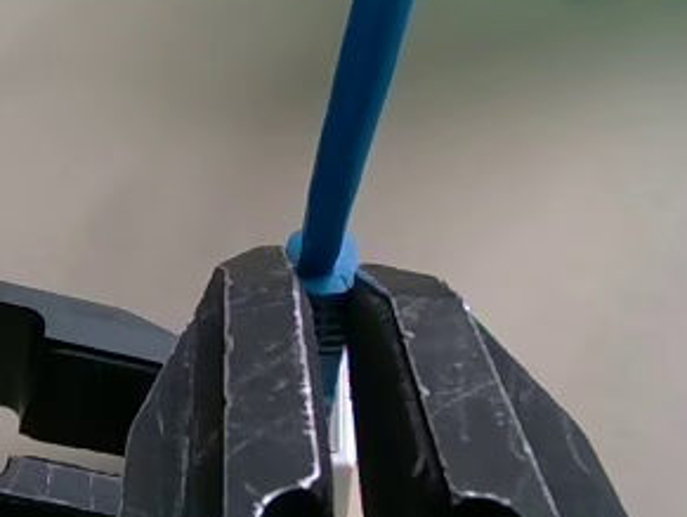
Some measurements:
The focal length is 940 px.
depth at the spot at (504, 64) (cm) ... 19.5
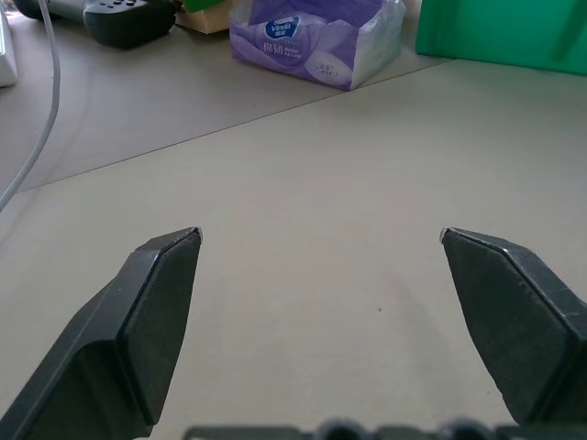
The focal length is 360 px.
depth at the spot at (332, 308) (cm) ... 14.9
